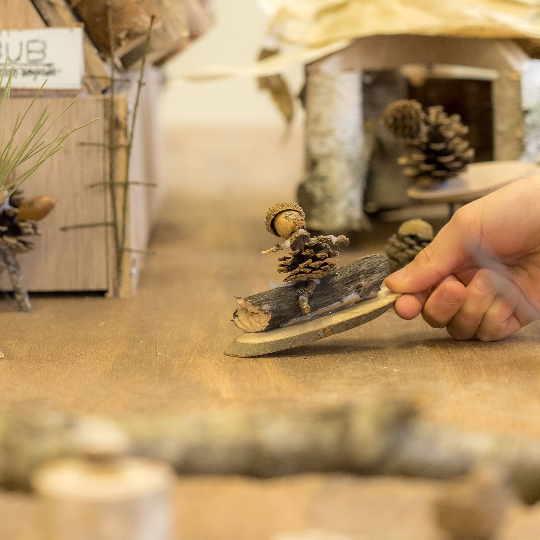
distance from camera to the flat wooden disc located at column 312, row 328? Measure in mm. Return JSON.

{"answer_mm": 654}

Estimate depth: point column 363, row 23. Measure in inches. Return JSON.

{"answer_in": 34.4}

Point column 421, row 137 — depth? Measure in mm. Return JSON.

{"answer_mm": 814}

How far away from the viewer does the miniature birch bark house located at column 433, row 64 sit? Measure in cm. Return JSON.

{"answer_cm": 89.1}

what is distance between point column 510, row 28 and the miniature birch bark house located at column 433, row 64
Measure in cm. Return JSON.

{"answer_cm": 6.5}

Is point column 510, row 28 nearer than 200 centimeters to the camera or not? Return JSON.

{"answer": true}

